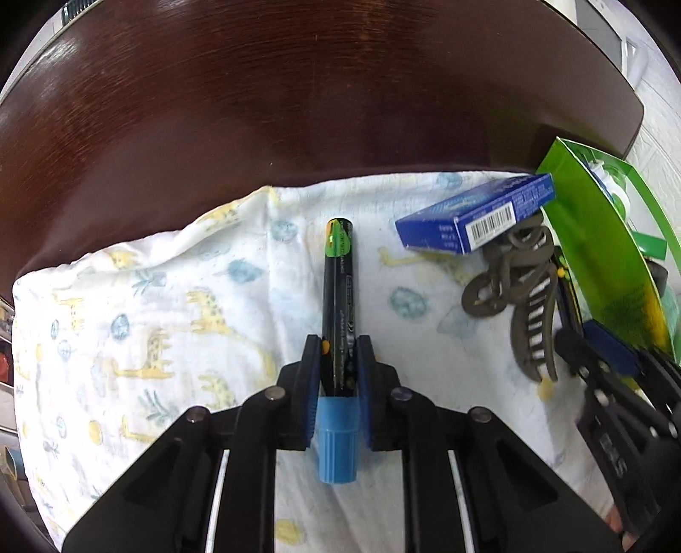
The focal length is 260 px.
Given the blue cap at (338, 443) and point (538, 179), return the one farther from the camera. Point (538, 179), I'd say.
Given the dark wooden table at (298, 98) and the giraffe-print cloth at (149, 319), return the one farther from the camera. The giraffe-print cloth, I'd say.
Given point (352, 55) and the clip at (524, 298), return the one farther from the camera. The clip at (524, 298), I'd say.
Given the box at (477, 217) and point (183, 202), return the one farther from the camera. Point (183, 202), I'd say.
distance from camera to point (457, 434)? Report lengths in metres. 0.064 m or so.
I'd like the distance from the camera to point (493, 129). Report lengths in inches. Roughly 5.4 in from the viewpoint.
